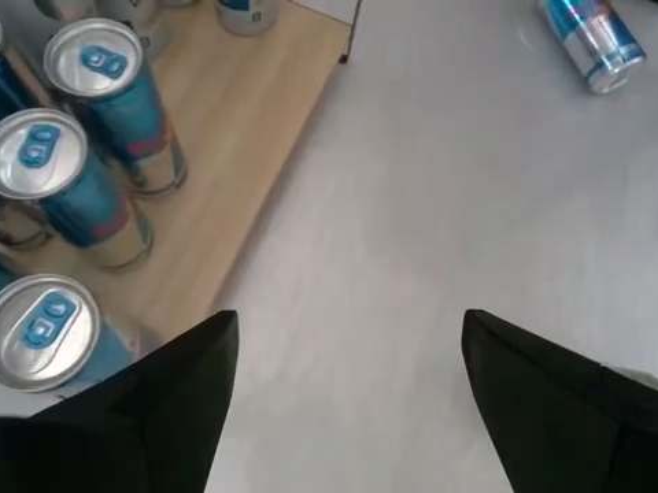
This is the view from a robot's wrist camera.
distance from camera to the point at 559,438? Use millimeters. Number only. 72
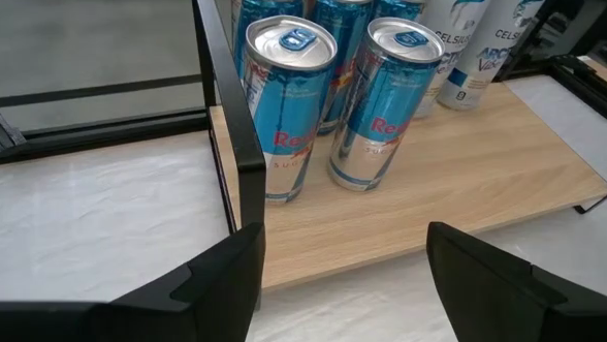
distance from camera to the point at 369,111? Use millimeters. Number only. 228
